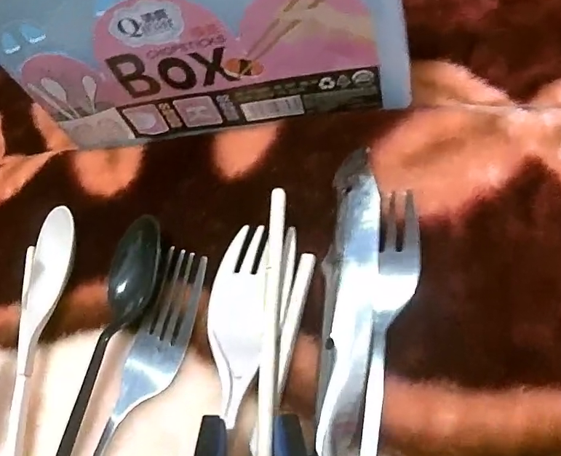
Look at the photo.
I'm trying to figure out if pixel column 471, row 416 or pixel column 302, row 38 is closer to the camera. Which?
pixel column 471, row 416
I'm trying to figure out if pixel column 106, row 422 or pixel column 431, row 76 is closer to the camera. Which?
pixel column 106, row 422
I'm trying to figure out if pixel column 508, row 146 or pixel column 179, row 169 is closer to the camera. Which?
pixel column 508, row 146
Less than 15 cm from the camera: is that where pixel column 154, row 174 is? Yes or no?
no
What's the distance between pixel column 179, row 169 and pixel column 154, row 174, in cm?
roughly 1.3 cm
